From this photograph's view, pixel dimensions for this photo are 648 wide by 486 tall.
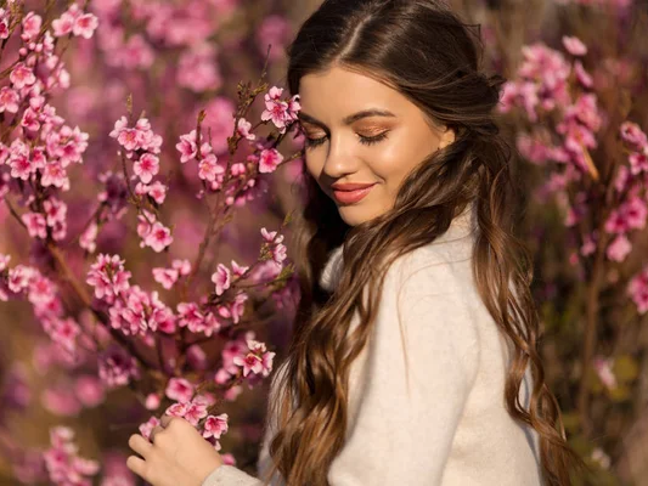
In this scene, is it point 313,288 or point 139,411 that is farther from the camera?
point 139,411

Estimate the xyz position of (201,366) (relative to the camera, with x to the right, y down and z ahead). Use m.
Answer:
(-0.41, 0.41, 3.25)

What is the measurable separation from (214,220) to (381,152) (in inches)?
25.3

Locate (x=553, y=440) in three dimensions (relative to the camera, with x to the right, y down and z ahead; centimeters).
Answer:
(50, 43, 215)

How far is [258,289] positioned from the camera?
2.74 meters

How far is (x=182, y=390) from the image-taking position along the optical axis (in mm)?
2700

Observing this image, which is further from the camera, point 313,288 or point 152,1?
point 152,1

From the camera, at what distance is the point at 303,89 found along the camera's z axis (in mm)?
2172

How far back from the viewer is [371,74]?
6.82 feet

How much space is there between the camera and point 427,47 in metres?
2.17

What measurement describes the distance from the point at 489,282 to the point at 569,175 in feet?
5.20

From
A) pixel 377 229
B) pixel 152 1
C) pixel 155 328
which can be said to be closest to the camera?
pixel 377 229

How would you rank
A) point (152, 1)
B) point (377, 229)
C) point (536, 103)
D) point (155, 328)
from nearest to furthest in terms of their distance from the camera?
point (377, 229)
point (155, 328)
point (536, 103)
point (152, 1)

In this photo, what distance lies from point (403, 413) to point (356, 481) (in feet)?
0.51

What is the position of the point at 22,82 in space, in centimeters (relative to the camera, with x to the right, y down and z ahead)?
(-75, -40, 242)

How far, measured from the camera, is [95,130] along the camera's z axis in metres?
4.38

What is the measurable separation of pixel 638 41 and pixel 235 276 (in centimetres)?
233

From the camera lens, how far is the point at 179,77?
443 cm

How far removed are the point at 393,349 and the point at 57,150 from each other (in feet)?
3.64

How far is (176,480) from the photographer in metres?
2.09

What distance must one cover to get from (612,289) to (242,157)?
5.30 feet

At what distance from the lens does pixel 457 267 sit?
1983mm
